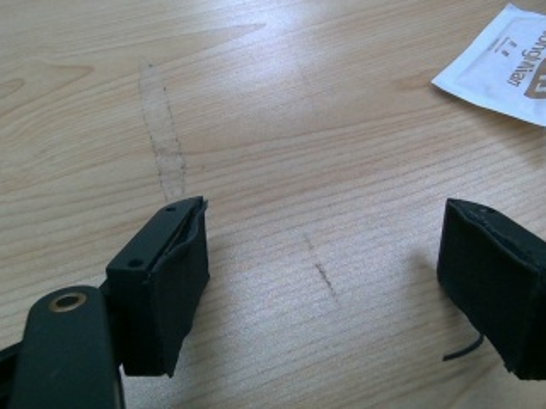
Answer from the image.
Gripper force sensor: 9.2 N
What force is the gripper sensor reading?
The gripper force sensor reads 9.2 N.
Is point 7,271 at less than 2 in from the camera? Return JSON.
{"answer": false}
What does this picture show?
Two black gripper fingers are open above a light wood-grain surface, with a small white and brown packet near the top right corner.
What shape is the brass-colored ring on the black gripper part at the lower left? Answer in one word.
Round
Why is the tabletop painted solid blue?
The tabletop isn't blue; it has a light brown wood-grain look.
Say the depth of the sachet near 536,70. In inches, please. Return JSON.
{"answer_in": 5}
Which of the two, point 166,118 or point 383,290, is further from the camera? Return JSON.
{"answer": "point 166,118"}
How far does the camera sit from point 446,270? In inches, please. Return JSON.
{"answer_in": 4}
